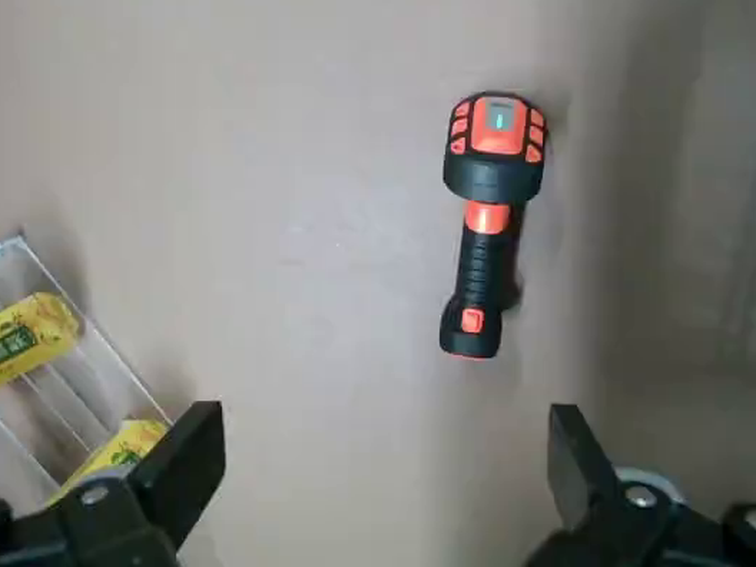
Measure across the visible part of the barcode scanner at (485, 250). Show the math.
Real size ~ 20.3 cm
Endpoints: (476, 358), (500, 92)
Size in pixels = sqrt((500 - 476)**2 + (358 - 92)**2) = 267 px
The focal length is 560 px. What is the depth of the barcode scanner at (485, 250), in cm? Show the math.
Depth = focal length * real size / size in pixels = 560 * 20.3 / 267 = 42.6 cm
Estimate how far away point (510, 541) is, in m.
0.549
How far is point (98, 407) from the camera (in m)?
0.574
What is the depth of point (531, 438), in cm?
51.6
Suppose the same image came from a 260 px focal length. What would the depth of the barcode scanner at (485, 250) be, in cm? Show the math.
Depth = focal length * real size / size in pixels = 260 * 20.3 / 267 = 19.8 cm
